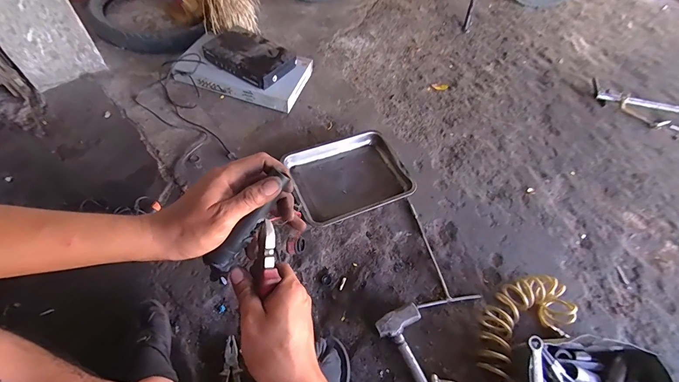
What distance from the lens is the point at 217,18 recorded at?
3.830ft

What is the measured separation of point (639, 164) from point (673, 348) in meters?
0.61

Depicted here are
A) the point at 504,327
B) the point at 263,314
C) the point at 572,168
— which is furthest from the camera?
the point at 572,168

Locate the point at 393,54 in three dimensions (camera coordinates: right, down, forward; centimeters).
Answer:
(22.7, -57.6, 137.7)

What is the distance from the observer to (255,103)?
1122 millimetres

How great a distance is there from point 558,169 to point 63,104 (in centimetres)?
161.8

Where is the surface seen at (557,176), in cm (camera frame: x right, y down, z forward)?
(72.9, -4.7, 109.1)

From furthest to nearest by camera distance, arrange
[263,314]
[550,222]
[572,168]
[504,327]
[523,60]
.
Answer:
[523,60]
[572,168]
[550,222]
[504,327]
[263,314]

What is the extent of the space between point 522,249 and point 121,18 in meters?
1.68

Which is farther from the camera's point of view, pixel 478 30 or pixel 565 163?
pixel 478 30

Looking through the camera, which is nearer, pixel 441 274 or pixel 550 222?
pixel 441 274

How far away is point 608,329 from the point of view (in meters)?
0.82

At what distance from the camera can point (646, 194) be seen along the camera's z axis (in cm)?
106.0

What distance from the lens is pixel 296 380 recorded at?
0.29 m

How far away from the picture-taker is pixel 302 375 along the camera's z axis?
0.30 meters

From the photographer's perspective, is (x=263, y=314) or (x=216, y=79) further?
(x=216, y=79)

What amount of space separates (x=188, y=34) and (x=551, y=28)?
64.44 inches

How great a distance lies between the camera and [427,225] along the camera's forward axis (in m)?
0.94

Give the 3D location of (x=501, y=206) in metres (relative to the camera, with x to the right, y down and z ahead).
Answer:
(0.494, 0.046, 0.999)

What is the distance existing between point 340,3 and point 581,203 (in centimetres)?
130.8

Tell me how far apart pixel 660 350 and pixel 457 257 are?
0.53 meters

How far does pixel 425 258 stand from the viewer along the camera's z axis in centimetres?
88.7

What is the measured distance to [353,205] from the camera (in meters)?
0.97
